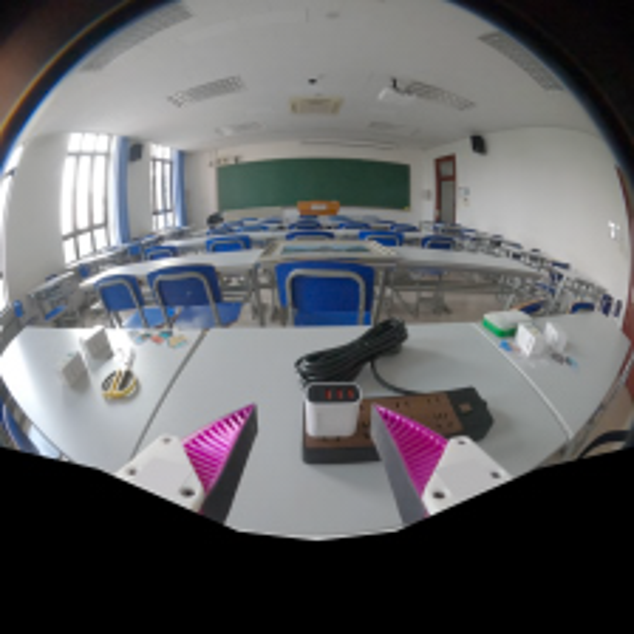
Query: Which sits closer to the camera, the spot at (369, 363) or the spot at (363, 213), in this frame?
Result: The spot at (369, 363) is nearer the lens.
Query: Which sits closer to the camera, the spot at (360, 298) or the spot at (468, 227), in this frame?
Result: The spot at (360, 298) is nearer the lens.
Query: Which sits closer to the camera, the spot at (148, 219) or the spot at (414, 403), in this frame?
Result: The spot at (414, 403) is nearer the lens.
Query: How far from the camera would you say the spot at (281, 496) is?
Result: 188 millimeters.
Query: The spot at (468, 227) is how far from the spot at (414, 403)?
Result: I get 5982 millimeters.
